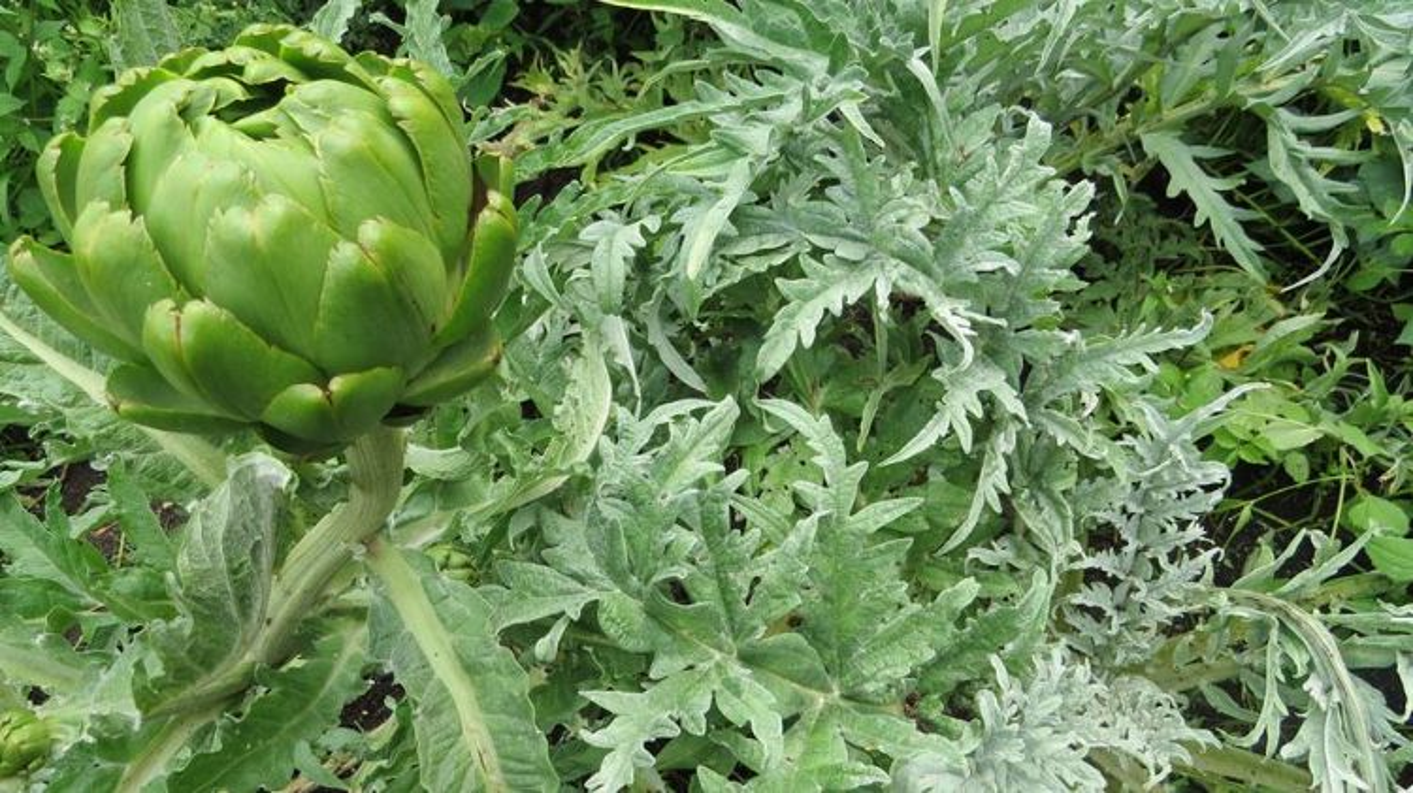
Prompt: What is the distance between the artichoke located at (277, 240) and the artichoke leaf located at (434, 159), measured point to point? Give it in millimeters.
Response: 44 mm

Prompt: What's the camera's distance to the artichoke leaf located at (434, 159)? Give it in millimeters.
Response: 440 mm

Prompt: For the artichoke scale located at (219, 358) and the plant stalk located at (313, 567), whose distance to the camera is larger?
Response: the plant stalk

